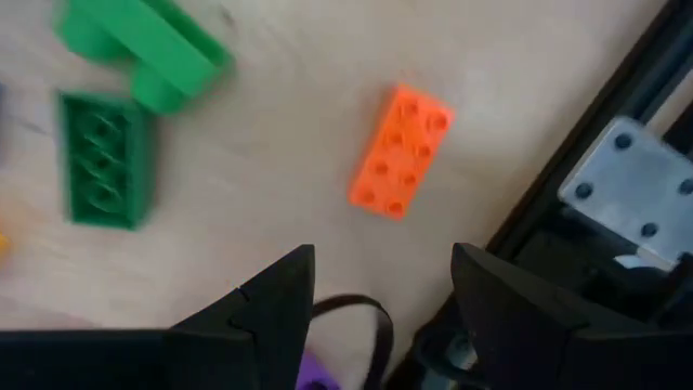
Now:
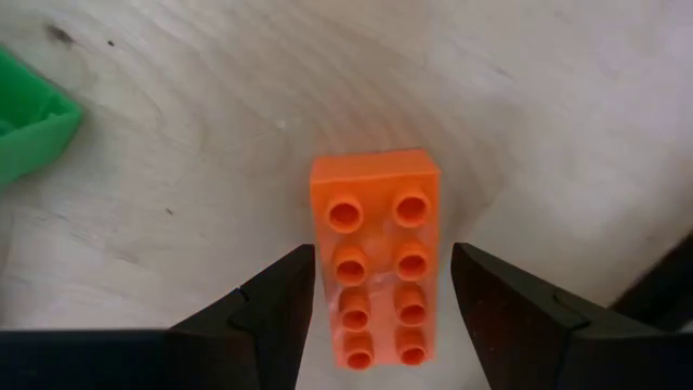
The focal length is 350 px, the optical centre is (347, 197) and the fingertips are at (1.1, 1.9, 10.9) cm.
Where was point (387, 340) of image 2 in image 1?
[387, 191]
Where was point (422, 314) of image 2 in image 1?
[413, 182]
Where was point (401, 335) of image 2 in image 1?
[396, 191]
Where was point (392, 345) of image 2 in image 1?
[389, 195]
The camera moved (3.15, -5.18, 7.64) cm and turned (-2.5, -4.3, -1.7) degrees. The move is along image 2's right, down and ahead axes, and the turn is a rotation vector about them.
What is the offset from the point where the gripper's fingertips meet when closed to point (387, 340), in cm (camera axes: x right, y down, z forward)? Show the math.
In image 1: (387, 191)
Lens distortion: small
Corrected for the turn = (387, 191) rotated by (2.5, 4.3, 1.7) degrees = (414, 177)
Disparity in y = 177 - 340 = -163 px
Pixels from centre = 177 - 197 = -20 px
Depth = (focal length * move down - pixels from centre * move ahead) / disparity = (350 * (-5.18) - (-20) * 7.64) / (-163) = (-1813 - (-152.8)) / (-163) = -1660.2 / (-163) = 10.2 cm
Right of the camera = (x - centre x) * depth / focal length = (387 - 347) * 10.2 / 350 = 1.2 cm
Down from the camera = (y - centre y) * depth / focal length = (340 - 197) * 10.2 / 350 = 4.2 cm
Offset = (right, down, depth) - fingertips = (1.2, 4.2, 10.2) - (1.1, 1.9, 10.9) = (0.1, 2.3, -0.7) cm
Would closing now pinch that exact spot? no
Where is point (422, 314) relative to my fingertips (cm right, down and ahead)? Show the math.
In image 1: (413, 182)
Lens distortion: small
Corrected for the turn = (413, 182) rotated by (2.5, 4.3, 1.7) degrees = (442, 169)
Disparity in y = 169 - 314 = -145 px
Pixels from centre = 169 - 197 = -28 px
Depth = (focal length * move down - pixels from centre * move ahead) / disparity = (350 * (-5.18) - (-28) * 7.64) / (-145) = (-1813 - (-213.92)) / (-145) = -1599.08 / (-145) = 11.0 cm
Right of the camera = (x - centre x) * depth / focal length = (422 - 347) * 11.0 / 350 = 2.4 cm
Down from the camera = (y - centre y) * depth / focal length = (314 - 197) * 11.0 / 350 = 3.7 cm
Offset = (right, down, depth) - fingertips = (2.4, 3.7, 11.0) - (1.1, 1.9, 10.9) = (1.3, 1.8, 0.1) cm
Would closing now pinch that exact spot? maybe
